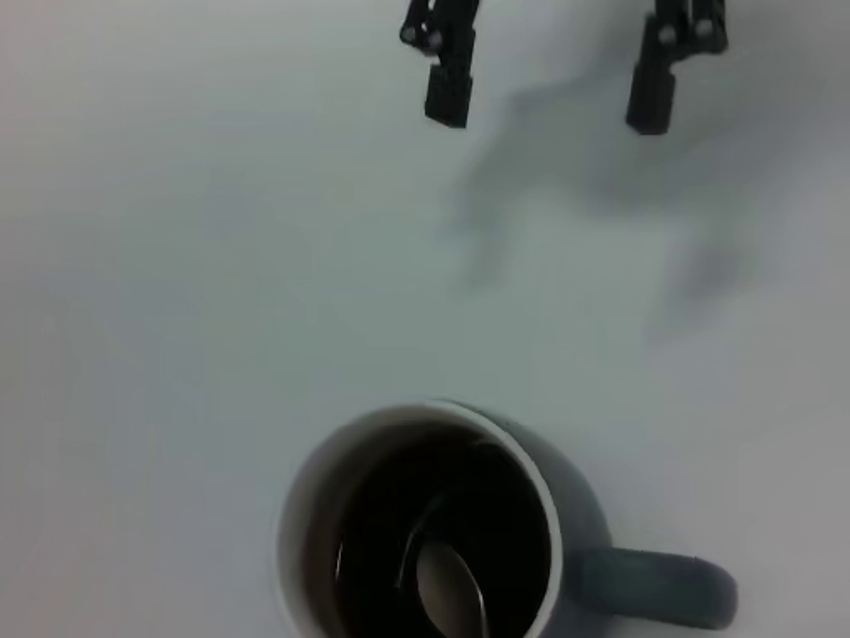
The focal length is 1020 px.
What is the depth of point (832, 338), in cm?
29.9
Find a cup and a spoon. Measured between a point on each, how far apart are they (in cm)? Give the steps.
Cup: at (596, 581), depth ≈ 27.3 cm
Spoon: at (449, 593), depth ≈ 31.3 cm
Difference across the image ≈ 3.6 cm
Depth difference = 31.3 - 27.3 = 4.0 cm
Total distance = √(difference across the image² + depth difference²) = √(3.6² + 4.0²) = 5.4 cm
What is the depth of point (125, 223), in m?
0.41
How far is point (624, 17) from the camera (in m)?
0.35
